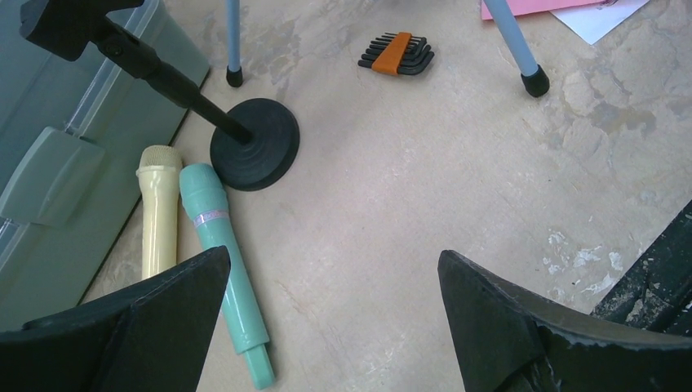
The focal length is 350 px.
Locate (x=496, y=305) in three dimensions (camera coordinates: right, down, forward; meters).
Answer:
(0.038, 0.028, 0.091)

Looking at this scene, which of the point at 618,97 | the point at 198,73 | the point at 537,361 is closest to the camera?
the point at 537,361

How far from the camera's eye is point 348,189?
1.178ft

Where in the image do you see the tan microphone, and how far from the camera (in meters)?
[158, 208], 0.385 meters

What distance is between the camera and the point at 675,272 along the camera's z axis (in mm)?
264

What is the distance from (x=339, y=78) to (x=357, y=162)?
105mm

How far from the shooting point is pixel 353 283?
333mm

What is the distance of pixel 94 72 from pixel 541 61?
432 millimetres

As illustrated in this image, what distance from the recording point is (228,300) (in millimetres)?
331

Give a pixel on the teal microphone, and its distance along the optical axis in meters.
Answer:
(239,296), 0.333 meters

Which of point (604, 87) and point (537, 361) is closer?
point (537, 361)

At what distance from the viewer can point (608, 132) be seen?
30.0cm

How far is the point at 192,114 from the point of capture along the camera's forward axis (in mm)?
450

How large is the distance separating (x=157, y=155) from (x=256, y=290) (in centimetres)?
19.0

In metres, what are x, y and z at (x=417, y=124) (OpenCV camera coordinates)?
(0.067, -0.073, 0.354)

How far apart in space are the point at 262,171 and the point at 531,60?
276 mm

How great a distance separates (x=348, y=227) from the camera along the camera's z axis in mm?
349

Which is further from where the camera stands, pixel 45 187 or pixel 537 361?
pixel 45 187

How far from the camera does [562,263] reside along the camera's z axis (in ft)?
0.94
